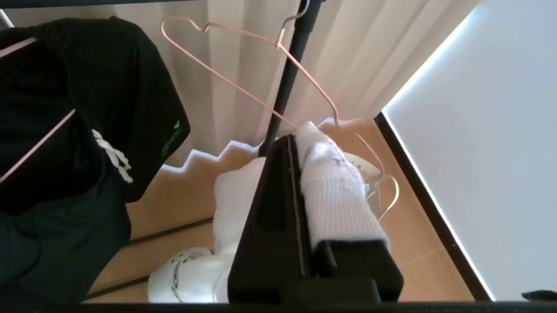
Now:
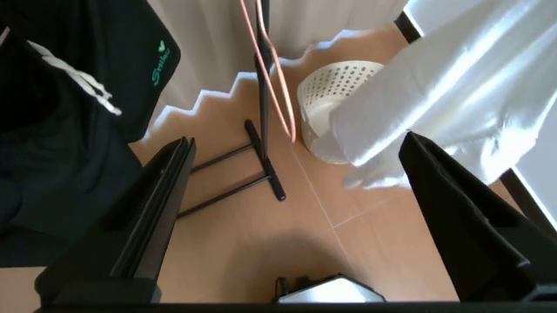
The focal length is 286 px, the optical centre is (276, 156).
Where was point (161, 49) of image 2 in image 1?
[176, 126]
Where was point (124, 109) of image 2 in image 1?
[133, 174]
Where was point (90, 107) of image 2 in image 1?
[108, 176]
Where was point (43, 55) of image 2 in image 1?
[97, 138]
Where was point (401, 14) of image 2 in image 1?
[379, 114]
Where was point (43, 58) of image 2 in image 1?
[96, 140]
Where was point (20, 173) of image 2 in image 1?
[44, 234]
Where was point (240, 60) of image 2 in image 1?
[234, 132]
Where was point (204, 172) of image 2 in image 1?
[181, 231]
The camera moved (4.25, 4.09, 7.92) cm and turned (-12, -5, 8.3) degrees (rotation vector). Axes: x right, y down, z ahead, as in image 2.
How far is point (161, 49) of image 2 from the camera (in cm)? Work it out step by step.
Same point in image 1: (176, 126)
Lens distortion: small
With the camera's turn undone = (176, 126) rotated by (12, 5, -8.3) degrees = (192, 79)
Shift in x = 192 − 161 = 31 px
Pixels from centre = 192 − 276 = -84 px
Depth = (focal length × move right − pixels from centre × move ahead) ÷ shift = (286 × 4.25 − (-84) × 7.92) ÷ 31 = (1215.5 − (-665.28)) ÷ 31 = 1880.78 ÷ 31 = 60.7 cm
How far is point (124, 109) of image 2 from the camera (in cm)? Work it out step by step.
Same point in image 1: (133, 174)
Lens distortion: small
With the camera's turn undone = (133, 174) rotated by (12, 5, -8.3) degrees = (162, 132)
Shift in x = 162 − 124 = 38 px
Pixels from centre = 162 − 276 = -114 px
Depth = (focal length × move right − pixels from centre × move ahead) ÷ shift = (286 × 4.25 − (-114) × 7.92) ÷ 38 = (1215.5 − (-902.88)) ÷ 38 = 2118.38 ÷ 38 = 55.7 cm
